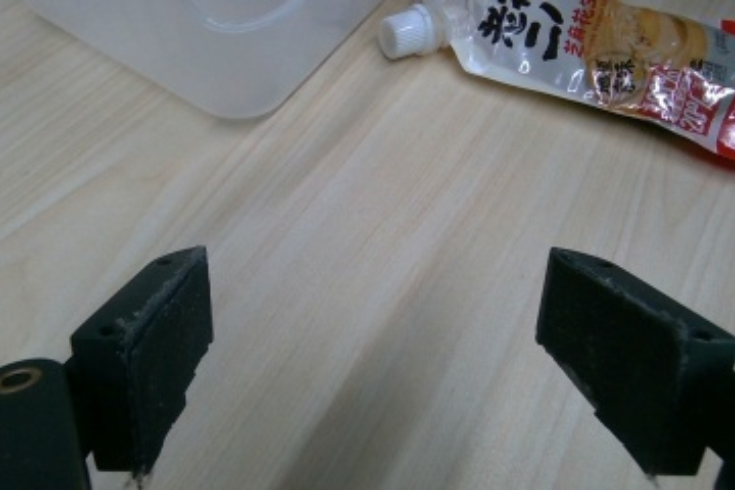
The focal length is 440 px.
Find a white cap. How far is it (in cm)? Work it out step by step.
Position in the image: (407, 29)
Edges: (380, 48), (434, 23)
Span in the image = √((434 − 380)² + (48 − 23)²) = 60 px
Actual span ≈ 2.5 cm
Distance from the camera = focal length × actual span / span in the image = 440 × 2.5 / 60 = 18.3 cm
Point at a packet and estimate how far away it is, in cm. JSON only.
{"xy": [668, 70], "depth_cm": 18.5}
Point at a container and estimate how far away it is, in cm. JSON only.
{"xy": [229, 52], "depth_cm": 18.3}
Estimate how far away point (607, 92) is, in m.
0.186
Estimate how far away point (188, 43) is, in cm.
18.6
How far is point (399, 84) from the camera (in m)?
0.194
